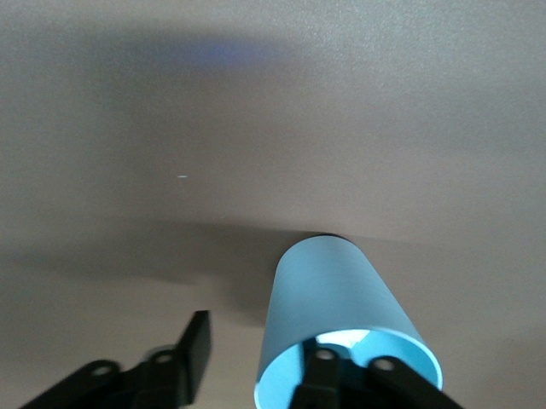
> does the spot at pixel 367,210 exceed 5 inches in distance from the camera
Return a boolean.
true
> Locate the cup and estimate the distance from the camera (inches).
328,290, 5.4 inches
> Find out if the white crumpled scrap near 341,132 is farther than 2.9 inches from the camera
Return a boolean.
not in view
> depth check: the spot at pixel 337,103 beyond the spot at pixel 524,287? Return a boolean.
false
